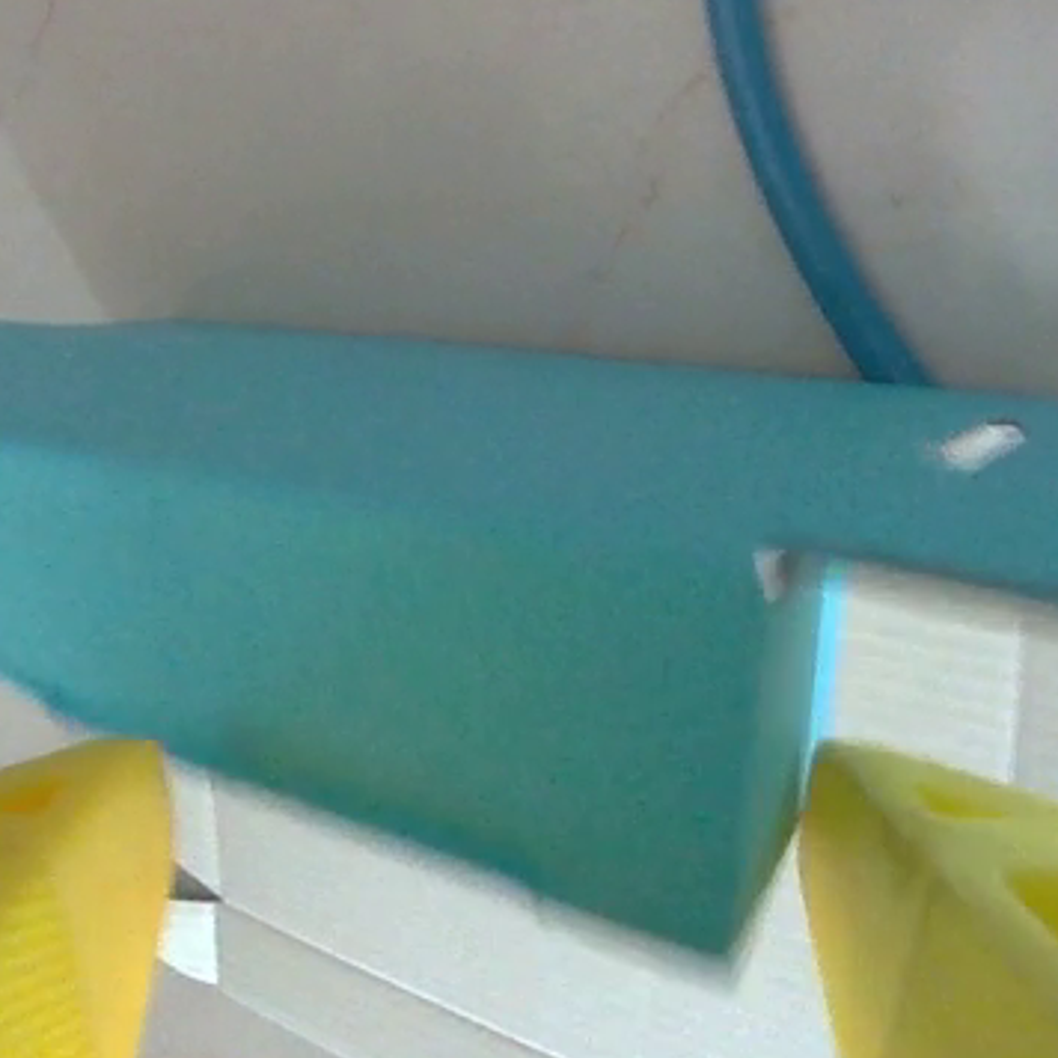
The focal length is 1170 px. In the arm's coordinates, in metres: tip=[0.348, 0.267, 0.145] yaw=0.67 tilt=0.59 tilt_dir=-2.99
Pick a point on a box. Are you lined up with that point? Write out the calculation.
Box: pixel (417, 619)
Where the gripper would land: (489, 800)
Offset right in the picture ≈ -0.005 m
Offset up in the picture ≈ 0.014 m
Picture right, in the arm's axes = (cos(yaw), sin(yaw)) = (cos(0.67), sin(0.67)) = (0.784, 0.621)
Picture up, in the arm's axes = (-sin(yaw), cos(yaw)) = (-0.621, 0.784)
Move = offset right · picture right + offset up · picture up = -0.005 · (0.784, 0.621) + 0.014 · (-0.621, 0.784) = (-0.013, 0.008) m
Goal = tip + move = (0.348, 0.267) + (-0.013, 0.008) = (0.335, 0.275) m
Distance to move = √((-0.013)² + 0.008²) = 0.015 m
Lined up (within 0.02 m)? 0.015 < 0.02, so yes
